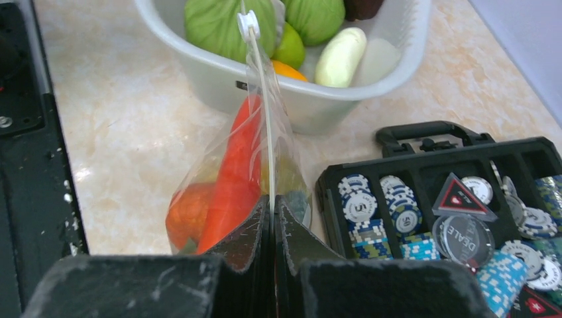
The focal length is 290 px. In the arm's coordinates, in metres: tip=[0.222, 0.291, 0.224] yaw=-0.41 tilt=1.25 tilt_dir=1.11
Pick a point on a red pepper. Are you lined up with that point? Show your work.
Red pepper: pixel (236, 193)
Where the gripper would land, going straight down: (249, 241)
Offset right in the picture ≈ -0.019 m
Offset up in the picture ≈ 0.006 m
Picture right, in the arm's axes = (cos(yaw), sin(yaw)) = (cos(-0.41), sin(-0.41)) = (0.917, -0.399)
Picture up, in the arm's axes = (-sin(yaw), cos(yaw)) = (0.399, 0.917)
Move = offset right × picture right + offset up × picture up = -0.019 × (0.917, -0.399) + 0.006 × (0.399, 0.917) = (-0.015, 0.013) m
Target = tip + move = (0.222, 0.291) + (-0.015, 0.013) = (0.207, 0.304) m
Distance to move = √((-0.015)² + 0.013²) = 0.01985 m
Lined up (within 0.02 m)? 0.01985 < 0.02, so yes
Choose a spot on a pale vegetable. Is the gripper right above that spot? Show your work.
Pale vegetable: pixel (344, 50)
Where the gripper would land, going straight down: (249, 241)
Offset right in the picture ≈ 0.113 m
Offset up in the picture ≈ 0.244 m
Picture right, in the arm's axes = (cos(yaw), sin(yaw)) = (cos(-0.41), sin(-0.41)) = (0.917, -0.399)
Picture up, in the arm's axes = (-sin(yaw), cos(yaw)) = (0.399, 0.917)
Move = offset right × picture right + offset up × picture up = 0.113 × (0.917, -0.399) + 0.244 × (0.399, 0.917) = (0.201, 0.179) m
Target = tip + move = (0.222, 0.291) + (0.201, 0.179) = (0.423, 0.470) m
Distance to move = √(0.201² + 0.179²) = 0.269 m
Lined up (within 0.02 m)? 0.269 ≥ 0.02, so no
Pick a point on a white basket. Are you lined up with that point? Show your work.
White basket: pixel (319, 104)
Where the gripper would land, going straight down: (249, 241)
Offset right in the picture ≈ 0.057 m
Offset up in the picture ≈ 0.121 m
Picture right, in the arm's axes = (cos(yaw), sin(yaw)) = (cos(-0.41), sin(-0.41)) = (0.917, -0.399)
Picture up, in the arm's axes = (-sin(yaw), cos(yaw)) = (0.399, 0.917)
Move = offset right × picture right + offset up × picture up = 0.057 × (0.917, -0.399) + 0.121 × (0.399, 0.917) = (0.101, 0.088) m
Target = tip + move = (0.222, 0.291) + (0.101, 0.088) = (0.323, 0.379) m
Distance to move = √(0.101² + 0.088²) = 0.134 m
Lined up (within 0.02 m)? 0.134 ≥ 0.02, so no
